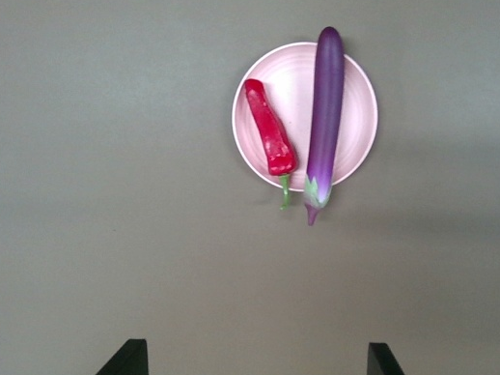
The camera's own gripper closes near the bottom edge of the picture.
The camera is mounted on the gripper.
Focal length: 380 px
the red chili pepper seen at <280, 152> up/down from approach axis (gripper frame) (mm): up 128
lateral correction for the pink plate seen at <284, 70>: right
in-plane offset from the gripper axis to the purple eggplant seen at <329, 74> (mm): right 69; up 220
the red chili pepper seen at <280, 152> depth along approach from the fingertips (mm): 355
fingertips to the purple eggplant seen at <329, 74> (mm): 395
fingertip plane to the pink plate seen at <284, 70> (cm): 37
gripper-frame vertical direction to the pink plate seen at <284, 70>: up
